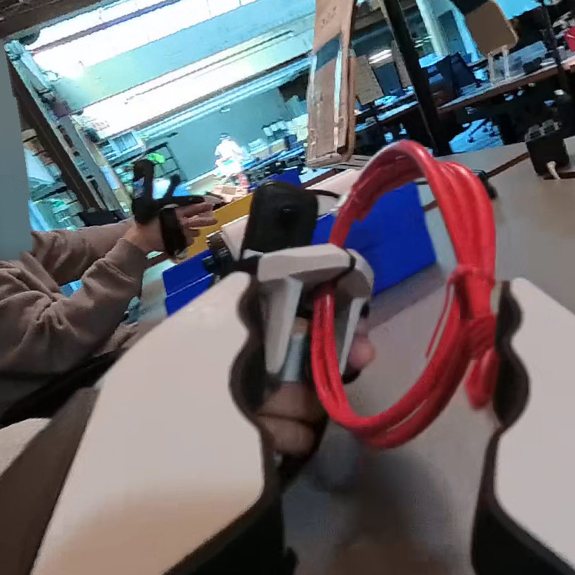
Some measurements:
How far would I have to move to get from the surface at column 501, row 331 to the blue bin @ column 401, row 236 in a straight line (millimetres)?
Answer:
approximately 480 mm
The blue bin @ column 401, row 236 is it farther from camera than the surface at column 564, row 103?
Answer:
no
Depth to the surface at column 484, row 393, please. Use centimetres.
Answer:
approximately 16.1 cm
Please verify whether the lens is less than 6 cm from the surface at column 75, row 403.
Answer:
no
